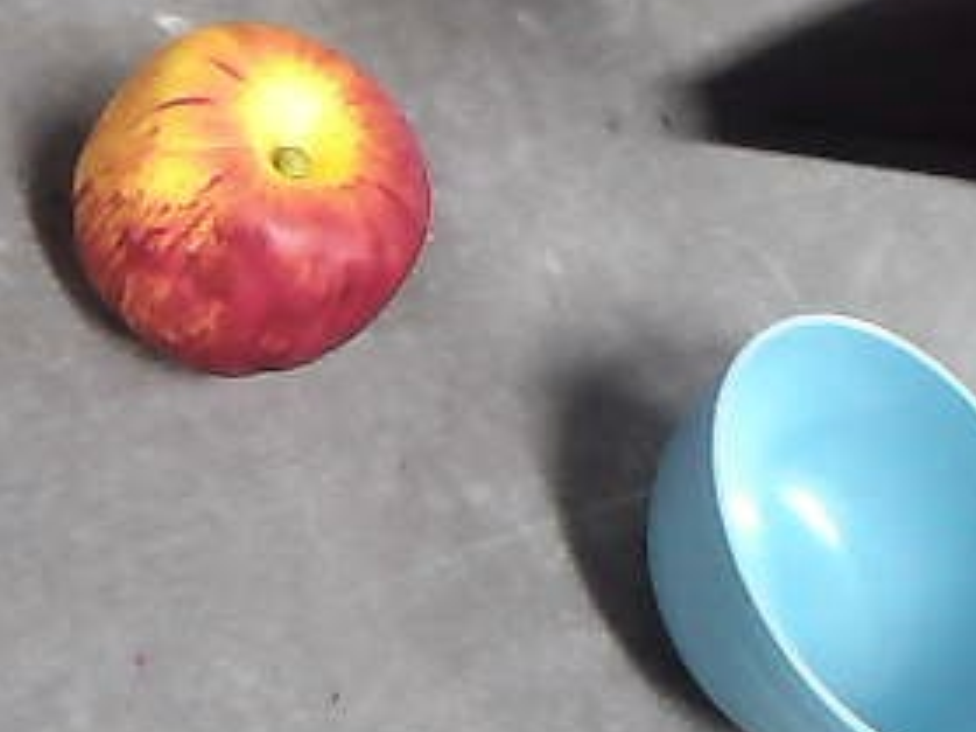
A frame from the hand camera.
will need to grip the apple, how wide is it
Report lengths in inches. Tell me briefly.
=> Around 3.0 inches, I'd say.
In this picture, how far from the camera is the blue bowl (inches)? Answer in a sentence.
=> I'd say 17.8 inches.
